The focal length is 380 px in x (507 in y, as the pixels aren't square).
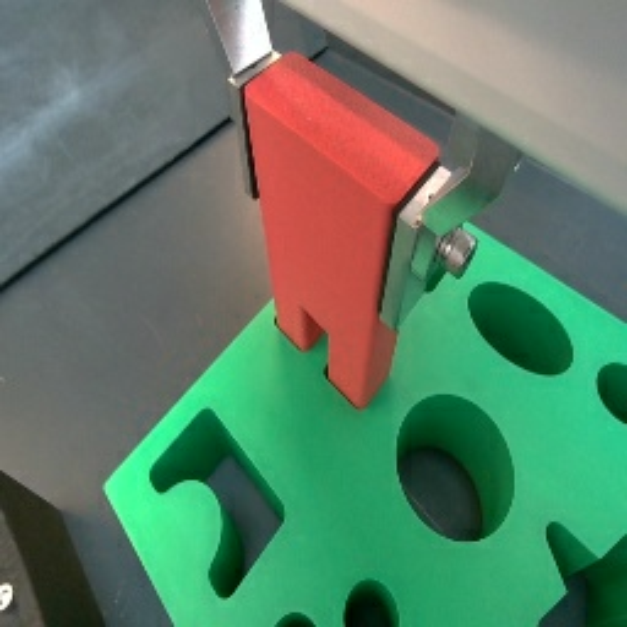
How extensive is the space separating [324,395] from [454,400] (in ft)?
0.21

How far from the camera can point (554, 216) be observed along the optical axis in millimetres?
312

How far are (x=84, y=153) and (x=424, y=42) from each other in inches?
14.37

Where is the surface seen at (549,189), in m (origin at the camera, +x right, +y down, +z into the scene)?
(0.211, -0.080, 0.328)

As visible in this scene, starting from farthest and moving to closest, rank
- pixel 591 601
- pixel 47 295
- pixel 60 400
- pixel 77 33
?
1. pixel 77 33
2. pixel 47 295
3. pixel 60 400
4. pixel 591 601

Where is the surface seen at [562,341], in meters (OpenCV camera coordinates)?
(0.138, 0.012, 0.205)

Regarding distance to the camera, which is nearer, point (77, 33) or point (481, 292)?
point (481, 292)

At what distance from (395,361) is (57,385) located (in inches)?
9.30

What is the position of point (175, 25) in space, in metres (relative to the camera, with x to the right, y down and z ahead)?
(-0.135, -0.222, 0.390)

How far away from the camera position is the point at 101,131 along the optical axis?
0.36 meters

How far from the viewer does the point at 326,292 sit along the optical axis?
152 mm

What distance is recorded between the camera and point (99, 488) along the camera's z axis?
0.23 meters

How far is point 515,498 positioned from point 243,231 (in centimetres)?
24.9

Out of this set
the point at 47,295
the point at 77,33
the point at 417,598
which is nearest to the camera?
the point at 417,598

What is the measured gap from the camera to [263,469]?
18.0 centimetres

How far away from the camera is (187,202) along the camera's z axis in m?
0.36

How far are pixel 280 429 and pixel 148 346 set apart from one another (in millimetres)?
141

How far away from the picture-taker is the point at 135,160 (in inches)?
14.55

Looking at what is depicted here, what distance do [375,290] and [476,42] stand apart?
6.8 cm

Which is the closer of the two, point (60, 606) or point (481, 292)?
point (60, 606)

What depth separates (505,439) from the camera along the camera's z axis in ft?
0.58

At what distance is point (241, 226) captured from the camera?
33.5cm
